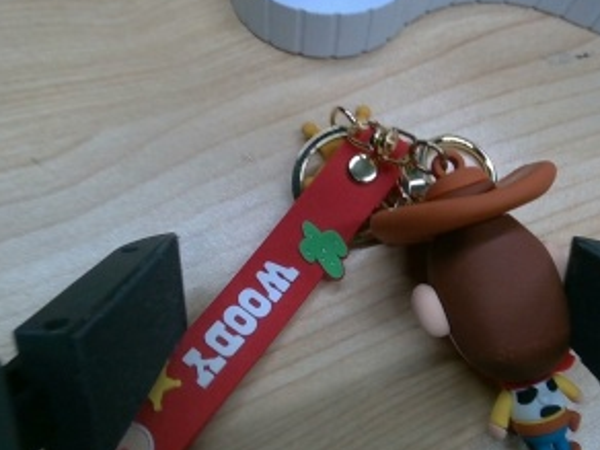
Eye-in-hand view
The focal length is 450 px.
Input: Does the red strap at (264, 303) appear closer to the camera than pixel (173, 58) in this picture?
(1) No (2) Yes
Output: (2) Yes
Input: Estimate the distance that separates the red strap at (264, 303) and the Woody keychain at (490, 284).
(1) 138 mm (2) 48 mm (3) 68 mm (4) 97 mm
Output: (2) 48 mm
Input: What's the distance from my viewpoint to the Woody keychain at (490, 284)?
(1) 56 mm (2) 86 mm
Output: (2) 86 mm
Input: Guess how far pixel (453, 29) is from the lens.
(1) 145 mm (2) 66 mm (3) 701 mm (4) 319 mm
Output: (1) 145 mm
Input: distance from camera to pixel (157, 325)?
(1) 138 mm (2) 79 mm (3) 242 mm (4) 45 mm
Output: (2) 79 mm
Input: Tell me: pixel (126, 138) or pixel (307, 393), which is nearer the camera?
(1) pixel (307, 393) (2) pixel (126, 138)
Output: (1) pixel (307, 393)
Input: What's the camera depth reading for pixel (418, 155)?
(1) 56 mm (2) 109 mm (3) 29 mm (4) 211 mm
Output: (2) 109 mm
